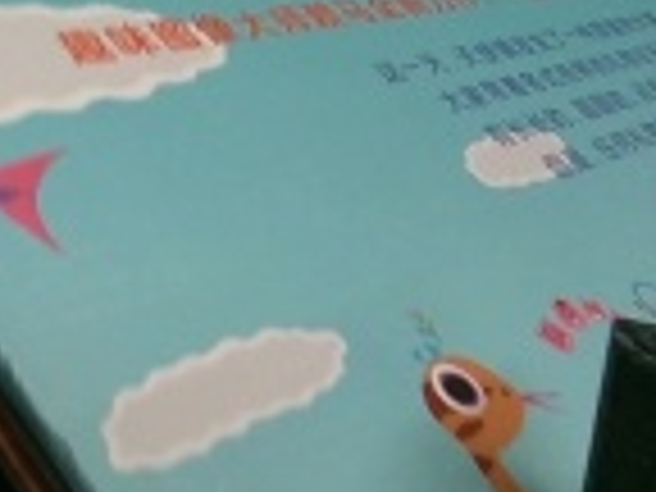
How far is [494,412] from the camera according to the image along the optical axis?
0.103 m

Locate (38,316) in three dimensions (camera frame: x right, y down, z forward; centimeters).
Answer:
(-2.5, 0.6, 8.4)

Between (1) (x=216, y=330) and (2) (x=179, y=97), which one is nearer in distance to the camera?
(1) (x=216, y=330)

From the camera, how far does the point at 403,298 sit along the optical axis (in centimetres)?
10.8

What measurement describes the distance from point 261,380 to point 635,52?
0.142m

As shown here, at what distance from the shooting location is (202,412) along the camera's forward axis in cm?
8.6

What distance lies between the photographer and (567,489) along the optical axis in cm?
10.0

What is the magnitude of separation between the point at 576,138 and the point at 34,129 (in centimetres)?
9.9

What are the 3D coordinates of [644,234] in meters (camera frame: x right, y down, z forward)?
(0.046, -0.001, 0.160)

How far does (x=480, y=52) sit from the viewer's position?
179 millimetres

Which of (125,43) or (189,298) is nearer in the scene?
(189,298)

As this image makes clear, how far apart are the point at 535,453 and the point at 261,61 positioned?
66mm

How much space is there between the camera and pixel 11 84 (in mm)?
104

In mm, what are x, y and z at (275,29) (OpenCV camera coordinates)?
(-8, -32, 150)

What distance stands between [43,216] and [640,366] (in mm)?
55

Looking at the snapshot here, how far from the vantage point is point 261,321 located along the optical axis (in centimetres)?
9.6

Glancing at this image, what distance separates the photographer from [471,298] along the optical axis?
115 millimetres

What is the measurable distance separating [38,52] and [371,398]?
0.055 meters

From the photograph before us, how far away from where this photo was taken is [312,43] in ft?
0.499

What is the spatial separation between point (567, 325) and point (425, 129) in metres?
0.038
